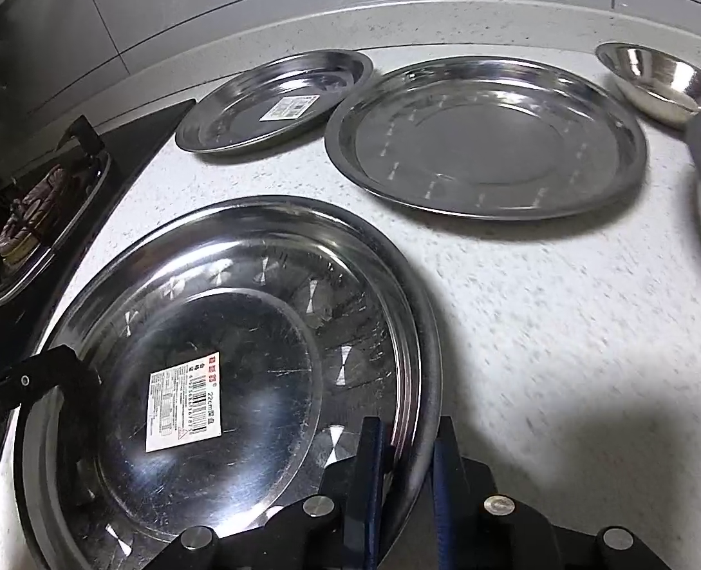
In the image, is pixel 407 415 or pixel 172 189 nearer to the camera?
pixel 407 415

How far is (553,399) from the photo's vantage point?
0.117 m

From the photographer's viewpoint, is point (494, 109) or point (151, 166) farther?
point (151, 166)

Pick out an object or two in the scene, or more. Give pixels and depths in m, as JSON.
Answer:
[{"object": "white barcode label", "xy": [183, 403], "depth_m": 0.155}, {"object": "smaller labelled plate", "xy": [274, 101], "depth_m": 0.315}, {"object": "small bowl", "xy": [663, 82], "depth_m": 0.211}, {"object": "large steel plate", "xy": [222, 384], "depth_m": 0.155}, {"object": "speckled white countertop", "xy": [589, 359], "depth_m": 0.121}, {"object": "wide unlabelled plate", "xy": [486, 136], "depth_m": 0.213}]

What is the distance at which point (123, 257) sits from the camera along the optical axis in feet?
0.644

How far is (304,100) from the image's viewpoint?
30.0 cm

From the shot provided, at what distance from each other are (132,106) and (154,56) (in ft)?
0.283

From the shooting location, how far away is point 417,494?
98 mm

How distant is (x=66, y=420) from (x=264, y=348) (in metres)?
0.112

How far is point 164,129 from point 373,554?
402 millimetres

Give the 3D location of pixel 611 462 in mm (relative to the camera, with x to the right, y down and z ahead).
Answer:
(86, 57, 98)

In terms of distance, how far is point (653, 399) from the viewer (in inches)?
4.12

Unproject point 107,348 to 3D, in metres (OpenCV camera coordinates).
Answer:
(-0.137, 0.031, 0.185)

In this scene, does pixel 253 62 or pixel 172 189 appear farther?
pixel 253 62

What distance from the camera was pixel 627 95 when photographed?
0.205 meters

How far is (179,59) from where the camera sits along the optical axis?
0.394 m

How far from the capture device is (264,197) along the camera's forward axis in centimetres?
18.9

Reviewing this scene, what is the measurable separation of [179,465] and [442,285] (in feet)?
0.437
